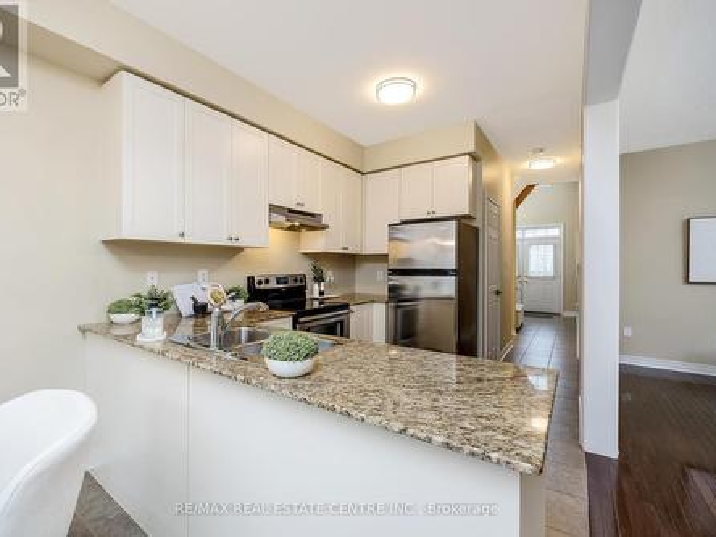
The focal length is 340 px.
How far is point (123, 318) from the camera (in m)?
2.021
